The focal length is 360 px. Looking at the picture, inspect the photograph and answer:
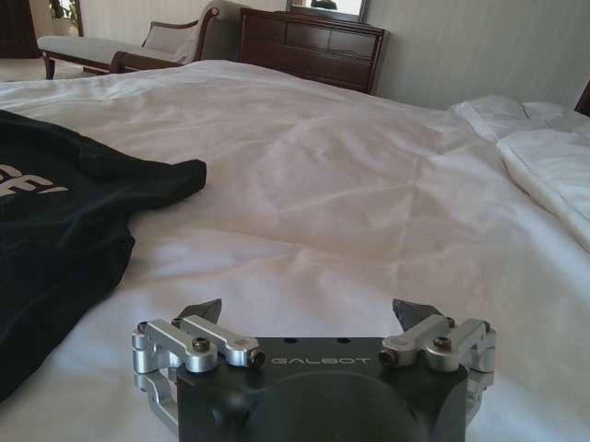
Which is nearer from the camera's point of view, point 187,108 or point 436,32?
point 187,108

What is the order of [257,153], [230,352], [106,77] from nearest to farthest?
[230,352] → [257,153] → [106,77]

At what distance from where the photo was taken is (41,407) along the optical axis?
0.21 m

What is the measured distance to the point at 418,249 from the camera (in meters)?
0.42

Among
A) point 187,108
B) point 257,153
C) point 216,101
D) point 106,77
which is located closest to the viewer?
point 257,153

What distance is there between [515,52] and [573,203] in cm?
299.8

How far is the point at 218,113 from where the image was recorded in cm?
78.5

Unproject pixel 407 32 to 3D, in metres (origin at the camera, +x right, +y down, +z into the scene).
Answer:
(0.966, -1.596, 2.981)

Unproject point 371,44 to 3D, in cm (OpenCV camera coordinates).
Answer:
(60.0, -134.6, 268.6)

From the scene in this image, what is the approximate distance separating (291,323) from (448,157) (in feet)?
1.85

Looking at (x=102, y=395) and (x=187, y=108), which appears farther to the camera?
(x=187, y=108)

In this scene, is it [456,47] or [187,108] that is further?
[456,47]

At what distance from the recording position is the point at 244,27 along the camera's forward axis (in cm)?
291.6

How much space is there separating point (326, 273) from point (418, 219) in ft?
0.69

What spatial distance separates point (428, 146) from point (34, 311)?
0.73 m

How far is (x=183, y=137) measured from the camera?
2.039ft

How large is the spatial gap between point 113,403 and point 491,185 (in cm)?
56.8

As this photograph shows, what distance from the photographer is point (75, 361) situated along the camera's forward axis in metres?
0.23

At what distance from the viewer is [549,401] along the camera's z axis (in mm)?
251

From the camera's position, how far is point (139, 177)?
0.44m

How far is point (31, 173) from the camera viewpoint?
428 mm

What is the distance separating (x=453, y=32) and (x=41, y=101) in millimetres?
3132

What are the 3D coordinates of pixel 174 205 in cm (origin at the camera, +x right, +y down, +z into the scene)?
(-13.9, -2.2, 43.2)
